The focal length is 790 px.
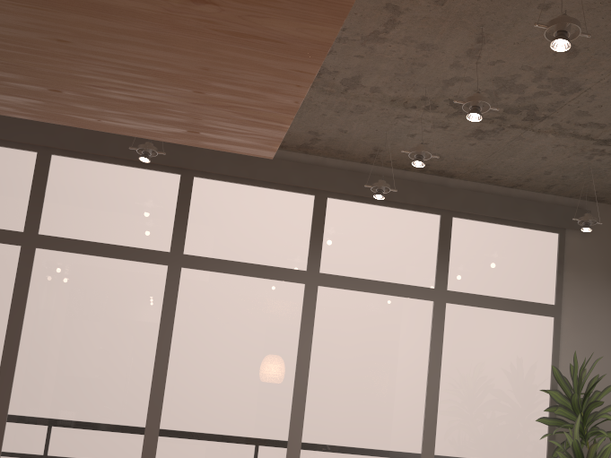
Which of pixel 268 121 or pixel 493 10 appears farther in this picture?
pixel 493 10

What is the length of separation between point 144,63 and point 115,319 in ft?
10.5

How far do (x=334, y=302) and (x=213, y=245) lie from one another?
3.26 ft

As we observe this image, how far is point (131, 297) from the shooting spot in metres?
5.68

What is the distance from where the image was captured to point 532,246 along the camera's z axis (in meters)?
6.34

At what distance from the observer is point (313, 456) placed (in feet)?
18.7

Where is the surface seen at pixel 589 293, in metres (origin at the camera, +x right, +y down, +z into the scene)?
(2.31, 0.53, 6.36)

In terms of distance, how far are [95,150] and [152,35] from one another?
3404mm

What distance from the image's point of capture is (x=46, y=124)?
18.9 ft

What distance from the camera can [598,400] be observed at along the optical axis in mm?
5593

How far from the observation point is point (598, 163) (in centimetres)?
559

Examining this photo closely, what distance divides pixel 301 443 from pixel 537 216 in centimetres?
261

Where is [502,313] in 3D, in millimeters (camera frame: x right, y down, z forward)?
(1555, 666, 6183)

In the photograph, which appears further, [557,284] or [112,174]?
[557,284]

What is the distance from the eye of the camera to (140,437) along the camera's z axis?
5.51m

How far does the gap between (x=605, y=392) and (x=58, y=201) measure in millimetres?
4145

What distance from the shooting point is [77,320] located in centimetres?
558

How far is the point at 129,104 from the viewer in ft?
10.5

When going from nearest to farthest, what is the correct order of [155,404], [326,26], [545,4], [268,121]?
1. [326,26]
2. [268,121]
3. [545,4]
4. [155,404]

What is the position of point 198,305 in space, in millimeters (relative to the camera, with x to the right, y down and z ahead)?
(-776, 556, 5757)

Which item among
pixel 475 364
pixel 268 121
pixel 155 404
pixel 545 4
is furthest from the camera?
pixel 475 364

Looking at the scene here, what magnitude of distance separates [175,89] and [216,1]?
743 mm

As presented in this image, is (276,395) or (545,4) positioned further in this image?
(276,395)
